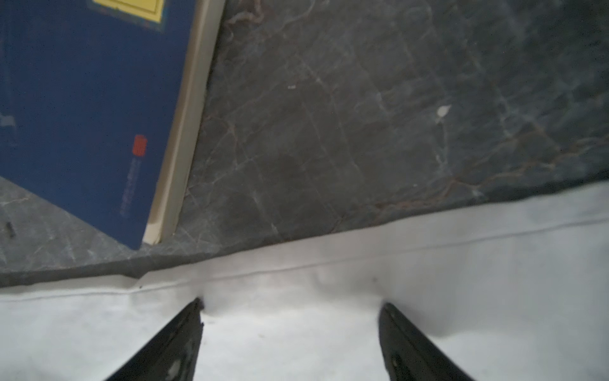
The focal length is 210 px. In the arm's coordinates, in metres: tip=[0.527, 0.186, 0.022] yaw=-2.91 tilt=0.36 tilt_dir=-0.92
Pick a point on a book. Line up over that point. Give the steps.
Book: at (104, 65)
Where the gripper would land: (291, 301)
Error right in the picture ≈ -0.068 m
Error up in the picture ≈ 0.096 m
Picture right, in the arm's axes = (cos(yaw), sin(yaw)) = (cos(-2.91), sin(-2.91)) = (-0.973, -0.230)
Picture up, in the arm's axes = (-sin(yaw), cos(yaw)) = (0.230, -0.973)
Move = error right × picture right + error up × picture up = -0.068 × (-0.973, -0.230) + 0.096 × (0.230, -0.973) = (0.088, -0.078) m
New position = tip + move = (0.527, 0.186) + (0.088, -0.078) = (0.615, 0.108) m
Length of the move = √(0.088² + (-0.078)²) = 0.118 m
Lined up already (within 0.02 m)? 0.118 ≥ 0.02, so no
